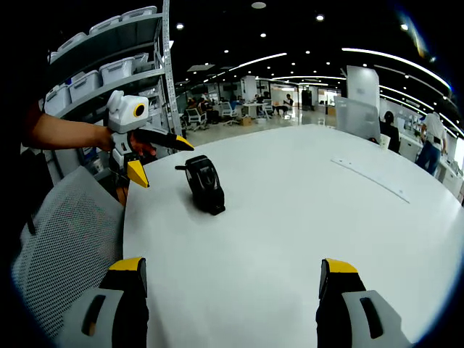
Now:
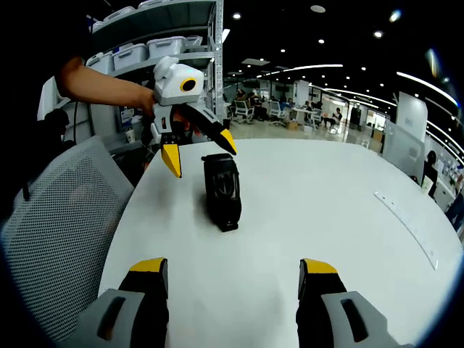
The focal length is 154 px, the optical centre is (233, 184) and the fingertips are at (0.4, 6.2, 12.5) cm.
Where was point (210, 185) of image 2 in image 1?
[195, 181]
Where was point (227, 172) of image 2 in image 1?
[206, 167]
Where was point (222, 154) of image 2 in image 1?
[198, 156]
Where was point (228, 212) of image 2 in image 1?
[213, 199]
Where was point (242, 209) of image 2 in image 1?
[224, 194]
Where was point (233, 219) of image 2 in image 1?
[219, 203]
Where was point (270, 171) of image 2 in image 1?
[237, 164]
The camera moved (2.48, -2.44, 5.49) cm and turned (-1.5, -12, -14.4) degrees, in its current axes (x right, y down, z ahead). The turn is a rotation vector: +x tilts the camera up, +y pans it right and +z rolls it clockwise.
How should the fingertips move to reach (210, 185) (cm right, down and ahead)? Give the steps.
Same point in image 1: (195, 181)
Lens distortion: small
Without the rotation = (195, 181) rotated by (1.5, 12, 14.4) degrees = (230, 172)
Disparity in x = 230 − 210 = 20 px
Pixels from centre = 230 − 233 = -3 px
Depth = (focal length × move right − pixels from centre × move ahead) / disparity = (154 × 2.48 − (-3) × 5.49) / 20 = (381.92 − (-16.47)) / 20 = 398.39 / 20 = 19.9 cm
Right of the camera = (x − centre x) × depth / focal length = (210 − 233) × 19.9 / 154 = -3.0 cm
Down from the camera = (y − centre y) × depth / focal length = (185 − 184) × 19.9 / 154 = 0.1 cm
From the fingertips = (right, down, depth) − fingertips = (-3.0, 0.1, 19.9) − (0.4, 6.2, 12.5) = (-3.4, -6.1, 7.4) cm
Between the fingers? no
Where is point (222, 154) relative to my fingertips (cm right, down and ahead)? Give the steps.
Same point in image 1: (198, 156)
Lens distortion: too large to triangulate
Depth by eye ≈ 22.8 cm
Right of the camera = (x − centre x) × depth / focal length = (222 − 233) × 22.8 / 154 = -1.6 cm
Down from the camera = (y − centre y) × depth / focal length = (154 − 184) × 22.8 / 154 = -4.4 cm
From the fingertips = (right, down, depth) − fingertips = (-1.6, -4.4, 22.8) − (0.4, 6.2, 12.5) = (-2.0, -10.6, 10.3) cm
Between the fingers? no
